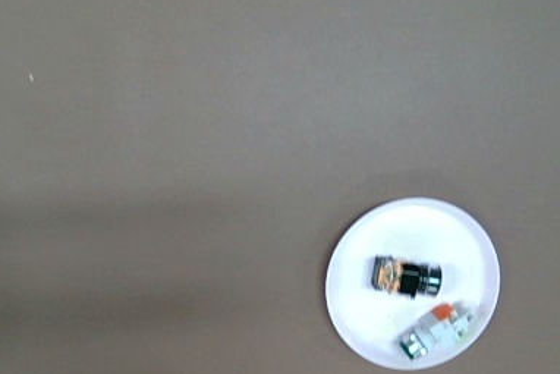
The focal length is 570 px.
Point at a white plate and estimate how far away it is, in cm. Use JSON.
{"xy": [424, 231], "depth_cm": 59.5}
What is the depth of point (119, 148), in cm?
57.9
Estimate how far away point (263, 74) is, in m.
0.567
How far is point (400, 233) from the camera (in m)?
0.596
